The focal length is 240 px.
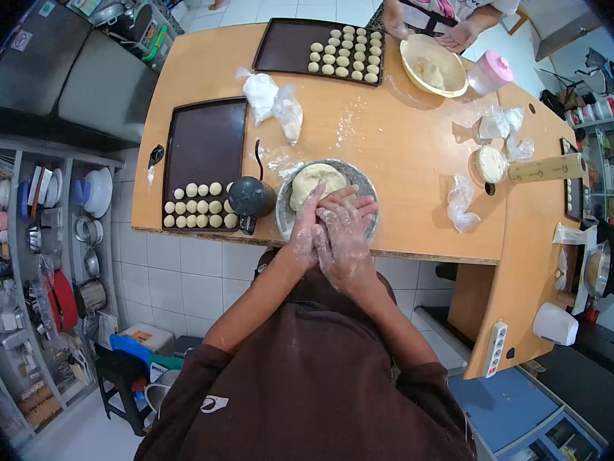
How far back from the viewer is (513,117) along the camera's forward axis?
49.9cm

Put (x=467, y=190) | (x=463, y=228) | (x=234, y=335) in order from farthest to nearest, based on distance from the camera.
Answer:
1. (x=463, y=228)
2. (x=467, y=190)
3. (x=234, y=335)

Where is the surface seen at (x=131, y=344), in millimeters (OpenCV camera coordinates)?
(-1095, 692, 1034)

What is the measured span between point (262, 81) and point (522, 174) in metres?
0.822

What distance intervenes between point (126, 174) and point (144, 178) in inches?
44.69

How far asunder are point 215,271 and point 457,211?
129.6 cm

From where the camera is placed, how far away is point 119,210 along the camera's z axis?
1.337 m

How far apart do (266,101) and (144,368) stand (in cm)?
144.8

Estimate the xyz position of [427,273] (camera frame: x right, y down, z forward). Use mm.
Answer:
(750, 260, 1321)

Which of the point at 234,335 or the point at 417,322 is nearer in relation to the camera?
the point at 234,335

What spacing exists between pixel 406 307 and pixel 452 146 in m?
1.067

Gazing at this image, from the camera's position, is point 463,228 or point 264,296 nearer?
point 264,296

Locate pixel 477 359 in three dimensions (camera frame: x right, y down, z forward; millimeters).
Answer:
(625, 465, 600)

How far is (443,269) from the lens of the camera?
1.233 metres

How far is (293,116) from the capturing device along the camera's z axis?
1.783ft

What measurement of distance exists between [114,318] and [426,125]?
2.072 m

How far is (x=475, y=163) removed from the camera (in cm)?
56.5

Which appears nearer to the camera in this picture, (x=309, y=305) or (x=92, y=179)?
(x=309, y=305)

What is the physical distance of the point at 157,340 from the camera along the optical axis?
3.850 ft

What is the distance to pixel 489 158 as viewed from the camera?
1.736 ft

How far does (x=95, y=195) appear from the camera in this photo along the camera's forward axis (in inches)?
41.75

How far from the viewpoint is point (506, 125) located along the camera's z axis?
486 mm

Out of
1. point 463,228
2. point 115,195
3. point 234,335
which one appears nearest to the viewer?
point 234,335
